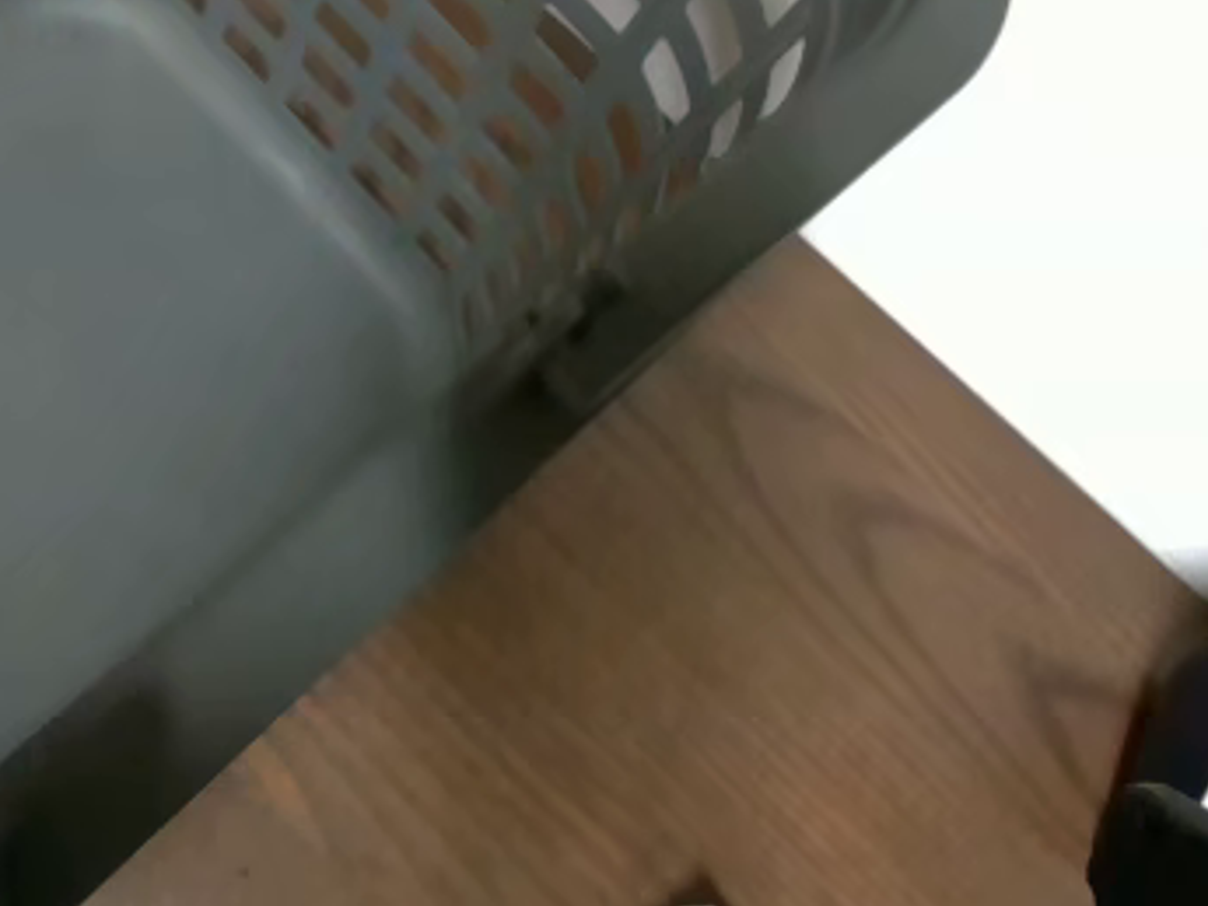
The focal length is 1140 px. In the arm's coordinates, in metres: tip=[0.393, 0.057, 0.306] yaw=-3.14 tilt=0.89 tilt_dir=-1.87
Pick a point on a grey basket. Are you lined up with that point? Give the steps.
Grey basket: at (75, 194)
Spot straight below the gripper: (187, 890)
Error right in the picture ≈ -0.069 m
Error up in the picture ≈ 0.223 m
Picture right, in the arm's axes = (cos(yaw), sin(yaw)) = (cos(-3.14), sin(-3.14)) = (-1.000, -0.002)
Picture up, in the arm's axes = (-sin(yaw), cos(yaw)) = (0.002, -1.000)
Move = error right * picture right + error up * picture up = -0.069 * (-1.000, -0.002) + 0.223 * (0.002, -1.000) = (0.069, -0.223) m
Goal = tip + move = (0.393, 0.057) + (0.069, -0.223) = (0.462, -0.166) m
Length of the move = sqrt(0.069^2 + (-0.223)^2) = 0.233 m
Lined up (within 0.02 m)? 0.233 >= 0.02, so no
